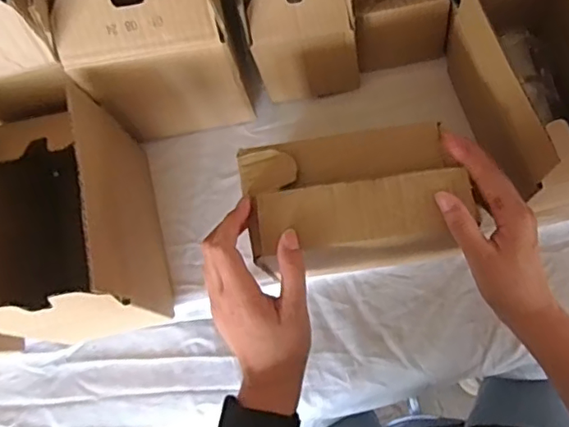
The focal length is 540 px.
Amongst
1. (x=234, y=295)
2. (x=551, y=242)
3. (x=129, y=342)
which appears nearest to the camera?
(x=234, y=295)

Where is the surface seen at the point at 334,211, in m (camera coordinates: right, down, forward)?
(0.040, -0.002, 0.424)

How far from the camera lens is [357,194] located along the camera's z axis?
0.420m

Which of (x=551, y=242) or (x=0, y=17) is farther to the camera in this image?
(x=551, y=242)

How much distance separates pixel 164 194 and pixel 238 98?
0.128m

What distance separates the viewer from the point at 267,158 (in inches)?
17.74

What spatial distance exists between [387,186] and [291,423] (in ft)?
0.615

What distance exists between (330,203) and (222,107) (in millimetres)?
185

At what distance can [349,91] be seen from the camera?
1.861ft

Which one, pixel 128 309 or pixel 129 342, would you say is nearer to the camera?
pixel 128 309

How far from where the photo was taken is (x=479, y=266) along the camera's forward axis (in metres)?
0.398

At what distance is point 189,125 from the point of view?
566 mm

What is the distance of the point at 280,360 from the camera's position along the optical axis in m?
0.420

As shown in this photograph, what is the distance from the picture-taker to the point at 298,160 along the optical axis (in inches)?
17.54

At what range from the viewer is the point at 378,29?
48.8cm

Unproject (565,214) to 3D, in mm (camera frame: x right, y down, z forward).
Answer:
(275, 2, 504)

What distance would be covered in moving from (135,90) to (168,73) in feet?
0.135

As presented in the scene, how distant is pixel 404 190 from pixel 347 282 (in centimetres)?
14.9

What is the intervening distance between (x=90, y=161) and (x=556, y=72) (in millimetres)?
421

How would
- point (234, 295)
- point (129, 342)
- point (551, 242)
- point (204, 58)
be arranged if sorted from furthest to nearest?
point (129, 342), point (551, 242), point (204, 58), point (234, 295)

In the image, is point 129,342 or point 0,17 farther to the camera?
point 129,342

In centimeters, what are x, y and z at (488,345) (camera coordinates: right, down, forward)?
(19.2, 12.2, 50.4)

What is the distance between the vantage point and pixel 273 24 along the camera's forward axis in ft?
1.526
